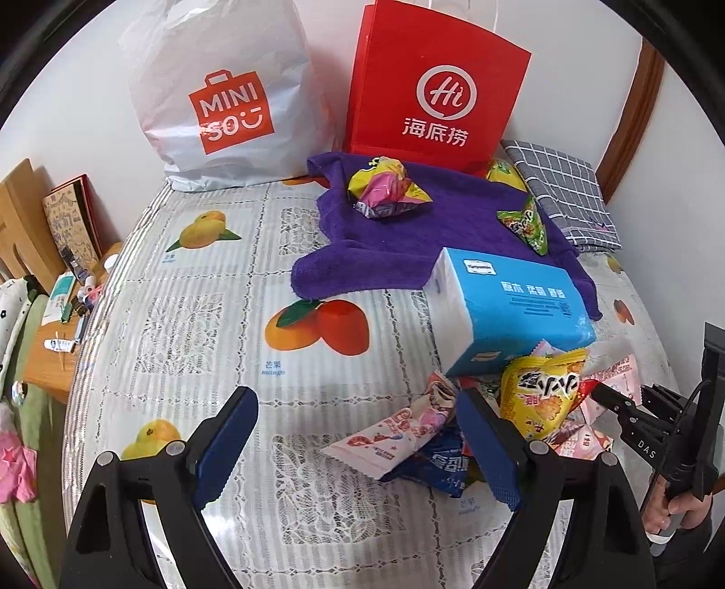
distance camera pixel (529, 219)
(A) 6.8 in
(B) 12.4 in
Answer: (B)
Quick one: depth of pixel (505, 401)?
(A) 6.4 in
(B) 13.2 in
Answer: (A)
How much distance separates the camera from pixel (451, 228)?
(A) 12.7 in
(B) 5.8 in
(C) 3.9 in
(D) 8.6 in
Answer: (A)
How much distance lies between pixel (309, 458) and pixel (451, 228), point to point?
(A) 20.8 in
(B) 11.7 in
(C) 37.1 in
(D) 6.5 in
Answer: (B)
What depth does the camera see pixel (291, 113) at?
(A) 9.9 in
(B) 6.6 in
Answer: (A)
